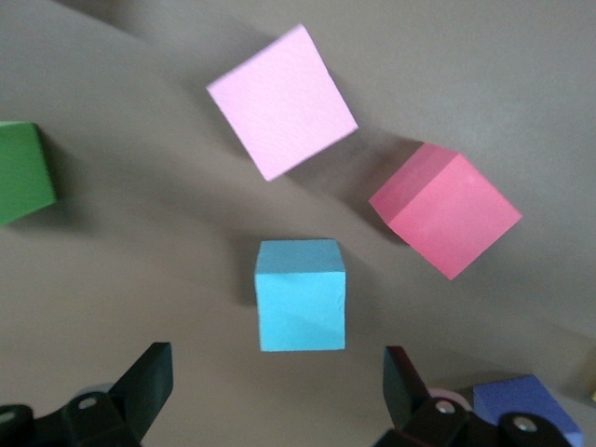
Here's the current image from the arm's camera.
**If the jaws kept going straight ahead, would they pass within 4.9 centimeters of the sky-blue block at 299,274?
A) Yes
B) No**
A)

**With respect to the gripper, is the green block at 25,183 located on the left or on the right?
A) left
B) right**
A)

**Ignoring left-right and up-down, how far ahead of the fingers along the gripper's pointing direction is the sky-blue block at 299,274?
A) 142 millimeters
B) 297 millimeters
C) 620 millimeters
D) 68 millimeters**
D)

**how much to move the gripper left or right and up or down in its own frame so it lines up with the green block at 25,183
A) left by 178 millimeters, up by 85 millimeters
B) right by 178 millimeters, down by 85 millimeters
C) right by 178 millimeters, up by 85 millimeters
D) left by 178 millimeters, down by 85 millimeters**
A)

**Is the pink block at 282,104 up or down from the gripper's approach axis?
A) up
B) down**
A)

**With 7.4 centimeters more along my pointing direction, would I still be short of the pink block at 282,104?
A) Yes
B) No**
B)

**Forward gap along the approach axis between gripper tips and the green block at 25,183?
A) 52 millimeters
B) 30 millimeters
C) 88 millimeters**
C)

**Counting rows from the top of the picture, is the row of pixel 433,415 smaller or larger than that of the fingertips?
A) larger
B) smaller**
A)

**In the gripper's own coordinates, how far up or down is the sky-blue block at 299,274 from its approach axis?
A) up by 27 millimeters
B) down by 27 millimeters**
A)

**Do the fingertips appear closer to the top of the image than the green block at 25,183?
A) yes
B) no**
B)

